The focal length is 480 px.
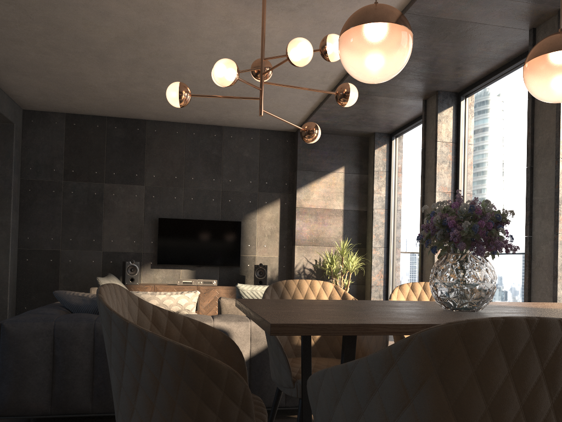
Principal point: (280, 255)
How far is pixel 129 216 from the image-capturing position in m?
7.36

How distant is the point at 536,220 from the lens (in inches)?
162

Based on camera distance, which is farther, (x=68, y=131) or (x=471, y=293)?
(x=68, y=131)

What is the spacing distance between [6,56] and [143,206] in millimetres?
2728

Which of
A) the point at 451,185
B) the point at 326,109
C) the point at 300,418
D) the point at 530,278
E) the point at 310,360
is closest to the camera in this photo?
the point at 310,360

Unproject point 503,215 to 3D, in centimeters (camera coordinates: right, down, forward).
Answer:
(73, -13, 160)

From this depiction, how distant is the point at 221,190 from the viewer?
7.65 meters

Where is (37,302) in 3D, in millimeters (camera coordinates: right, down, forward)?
(-3561, 687, 7091)

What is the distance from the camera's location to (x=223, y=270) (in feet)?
25.1

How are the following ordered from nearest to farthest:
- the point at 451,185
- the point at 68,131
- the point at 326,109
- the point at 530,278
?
the point at 530,278 < the point at 451,185 < the point at 326,109 < the point at 68,131

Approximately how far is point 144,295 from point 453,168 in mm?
4276

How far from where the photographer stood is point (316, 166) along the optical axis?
7.76 meters

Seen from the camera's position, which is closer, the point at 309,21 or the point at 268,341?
the point at 268,341

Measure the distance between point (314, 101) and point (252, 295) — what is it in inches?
159

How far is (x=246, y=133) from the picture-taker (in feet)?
25.4

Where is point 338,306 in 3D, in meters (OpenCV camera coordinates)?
(0.20, 0.18, 1.67)

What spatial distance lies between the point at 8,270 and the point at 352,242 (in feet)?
16.7

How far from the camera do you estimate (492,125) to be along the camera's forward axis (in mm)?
5189

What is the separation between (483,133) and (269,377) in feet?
13.1

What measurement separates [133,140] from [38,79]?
5.57ft

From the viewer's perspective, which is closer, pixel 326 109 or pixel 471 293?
pixel 471 293

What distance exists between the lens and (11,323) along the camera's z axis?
8.28 feet

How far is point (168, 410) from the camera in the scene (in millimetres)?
1279
